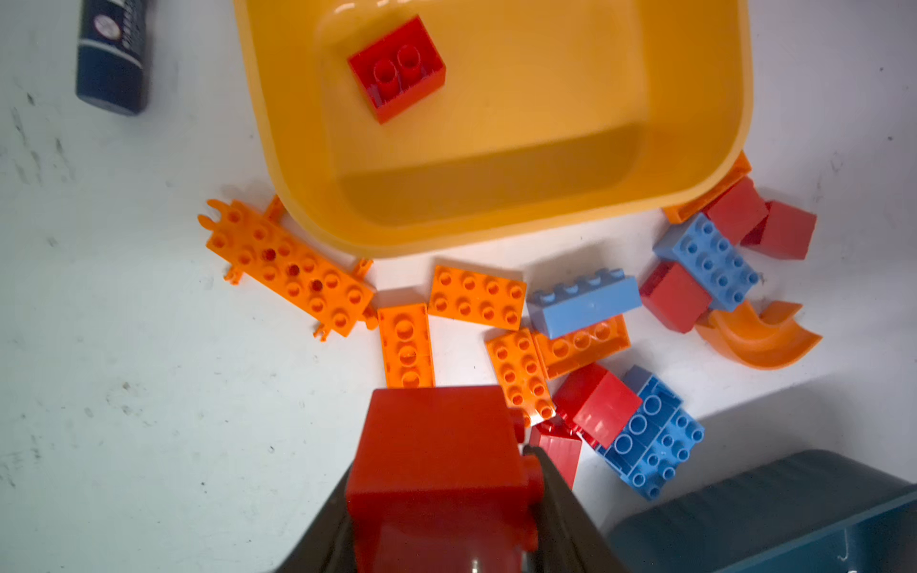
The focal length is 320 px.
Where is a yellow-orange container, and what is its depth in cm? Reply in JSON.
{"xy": [587, 116], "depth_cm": 22.0}
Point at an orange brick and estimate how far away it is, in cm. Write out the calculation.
Pixel: (473, 297)
Endpoints: (431, 289), (523, 306)
Size in the image = sqrt((523 - 431)**2 + (306 - 289)**2) = 94 px
Physical size ~ 6.3 cm
Depth = focal length * physical size / size in the image = 320 * 6.3 / 94 = 21.4 cm
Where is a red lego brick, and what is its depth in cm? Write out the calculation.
Pixel: (399, 68)
Endpoints: (363, 92), (435, 48)
Size in the image = sqrt((435 - 363)**2 + (92 - 48)**2) = 84 px
Physical size ~ 4.8 cm
Depth = focal length * physical size / size in the image = 320 * 4.8 / 84 = 18.3 cm
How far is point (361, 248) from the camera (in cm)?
15.0
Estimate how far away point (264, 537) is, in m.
0.222
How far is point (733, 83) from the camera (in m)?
0.168
